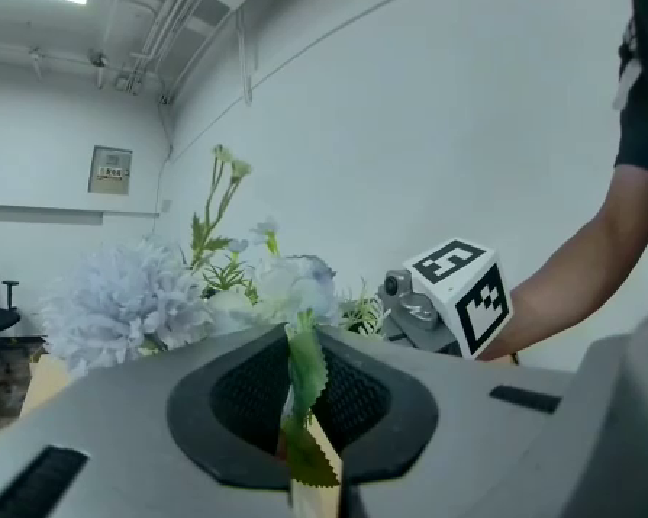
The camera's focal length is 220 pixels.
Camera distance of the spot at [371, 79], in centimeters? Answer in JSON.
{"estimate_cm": 70.4}
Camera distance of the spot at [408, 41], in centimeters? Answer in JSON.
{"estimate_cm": 59.2}
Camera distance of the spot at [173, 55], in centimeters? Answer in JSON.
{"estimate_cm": 136.8}
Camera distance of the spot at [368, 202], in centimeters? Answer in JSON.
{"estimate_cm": 77.7}
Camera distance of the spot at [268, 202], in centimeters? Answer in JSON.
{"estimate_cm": 108.4}
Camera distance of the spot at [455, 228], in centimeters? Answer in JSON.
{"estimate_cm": 62.2}
